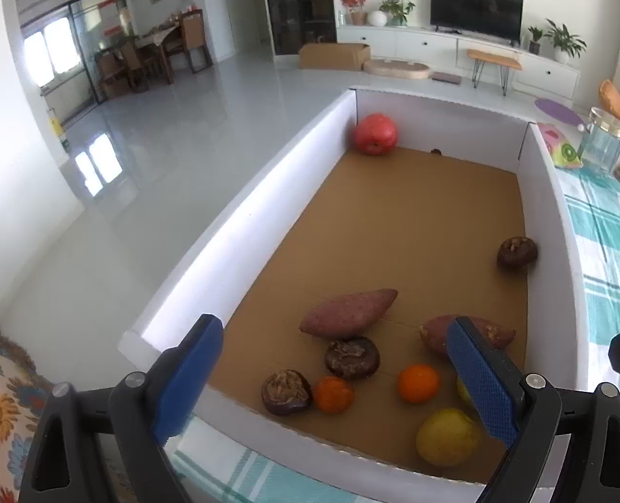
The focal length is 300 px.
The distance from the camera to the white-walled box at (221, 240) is 0.24 m.
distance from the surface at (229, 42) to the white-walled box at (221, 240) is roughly 4.34 m
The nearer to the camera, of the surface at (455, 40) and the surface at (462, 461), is the surface at (462, 461).
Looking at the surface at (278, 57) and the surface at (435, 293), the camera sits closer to the surface at (435, 293).
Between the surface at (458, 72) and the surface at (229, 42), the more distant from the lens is the surface at (229, 42).
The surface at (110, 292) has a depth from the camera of 1.11 m.
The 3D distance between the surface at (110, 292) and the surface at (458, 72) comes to 3.00 m.
